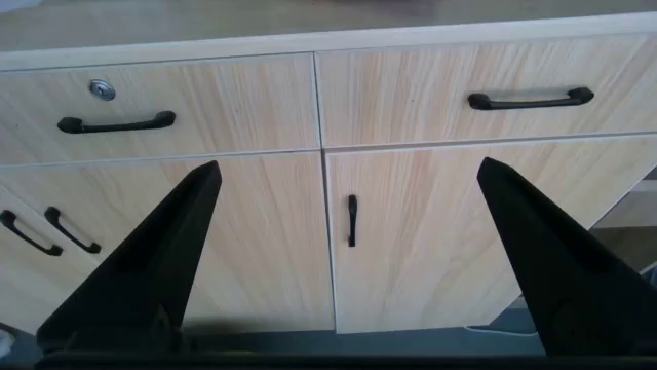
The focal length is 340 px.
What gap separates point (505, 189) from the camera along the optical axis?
0.105m

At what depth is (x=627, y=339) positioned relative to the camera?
62mm

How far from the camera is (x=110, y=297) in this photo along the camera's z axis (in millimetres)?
68

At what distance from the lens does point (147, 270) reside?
0.075 meters

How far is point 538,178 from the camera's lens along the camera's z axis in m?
0.371

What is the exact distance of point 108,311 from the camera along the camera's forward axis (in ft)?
0.213

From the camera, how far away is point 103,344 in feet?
0.193

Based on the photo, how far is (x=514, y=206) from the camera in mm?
100

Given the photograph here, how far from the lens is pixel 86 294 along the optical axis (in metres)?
0.069

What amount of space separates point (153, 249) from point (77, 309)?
0.062 feet

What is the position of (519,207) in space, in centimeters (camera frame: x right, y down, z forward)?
(5.5, 0.7, 9.8)

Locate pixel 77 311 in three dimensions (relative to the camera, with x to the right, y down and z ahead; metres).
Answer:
(-0.049, 0.025, 0.065)

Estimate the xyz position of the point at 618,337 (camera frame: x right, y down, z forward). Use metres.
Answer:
(0.054, 0.029, 0.063)
